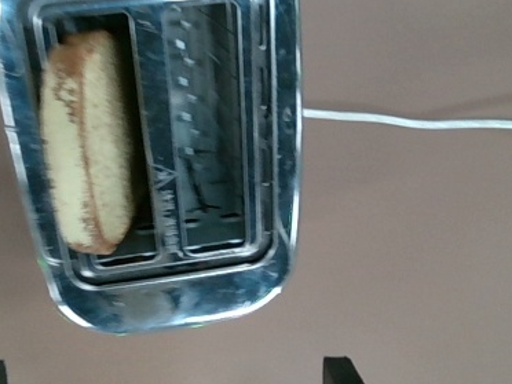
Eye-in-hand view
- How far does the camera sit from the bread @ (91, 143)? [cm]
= 24.1
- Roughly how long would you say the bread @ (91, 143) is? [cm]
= 10.6
